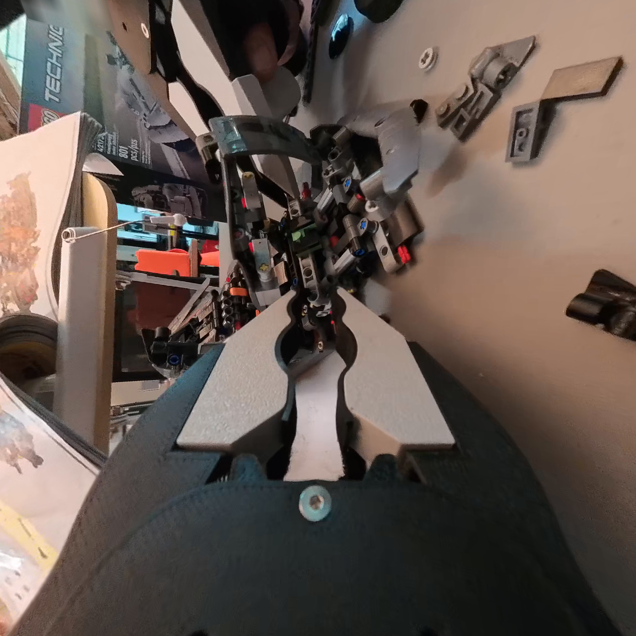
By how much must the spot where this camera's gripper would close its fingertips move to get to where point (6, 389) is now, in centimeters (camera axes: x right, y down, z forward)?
(-18.4, 5.8, 0.6)

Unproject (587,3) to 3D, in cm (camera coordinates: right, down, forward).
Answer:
(7.9, -9.3, 7.9)

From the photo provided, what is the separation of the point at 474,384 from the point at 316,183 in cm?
17.3

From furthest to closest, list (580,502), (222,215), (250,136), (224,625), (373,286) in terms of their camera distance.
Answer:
(222,215)
(373,286)
(250,136)
(580,502)
(224,625)

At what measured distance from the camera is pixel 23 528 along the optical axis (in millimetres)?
203

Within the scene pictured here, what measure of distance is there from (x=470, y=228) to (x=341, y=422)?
0.302ft

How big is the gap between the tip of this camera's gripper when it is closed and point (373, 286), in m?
0.03

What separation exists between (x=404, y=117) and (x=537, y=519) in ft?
0.41

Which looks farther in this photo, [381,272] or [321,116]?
[321,116]

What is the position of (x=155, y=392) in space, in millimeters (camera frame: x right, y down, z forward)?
(-2291, 1053, 3763)

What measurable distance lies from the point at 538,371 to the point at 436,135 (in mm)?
108

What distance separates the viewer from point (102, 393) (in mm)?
234

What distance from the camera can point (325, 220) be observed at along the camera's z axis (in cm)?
15.7

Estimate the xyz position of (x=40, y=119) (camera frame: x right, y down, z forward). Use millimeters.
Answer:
(-345, -247, 331)

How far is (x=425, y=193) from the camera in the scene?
0.13 m

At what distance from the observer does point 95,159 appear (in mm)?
273

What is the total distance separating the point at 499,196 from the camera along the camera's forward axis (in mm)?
99

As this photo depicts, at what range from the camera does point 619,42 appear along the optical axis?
73 mm

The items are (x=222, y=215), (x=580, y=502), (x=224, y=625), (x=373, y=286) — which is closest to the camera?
(x=224, y=625)

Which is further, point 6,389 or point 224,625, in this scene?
point 6,389

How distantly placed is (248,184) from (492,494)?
0.15m

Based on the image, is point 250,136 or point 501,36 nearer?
point 501,36

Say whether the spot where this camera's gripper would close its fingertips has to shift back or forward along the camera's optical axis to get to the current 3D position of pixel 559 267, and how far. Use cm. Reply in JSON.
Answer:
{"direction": "back", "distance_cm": 6.8}

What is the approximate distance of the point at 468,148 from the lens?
109 millimetres

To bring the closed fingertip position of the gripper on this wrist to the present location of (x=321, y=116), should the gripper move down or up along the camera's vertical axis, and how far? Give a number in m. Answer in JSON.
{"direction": "up", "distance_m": 0.145}

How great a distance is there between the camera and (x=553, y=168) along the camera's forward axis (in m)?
0.09

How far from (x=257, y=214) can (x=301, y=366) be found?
0.11m
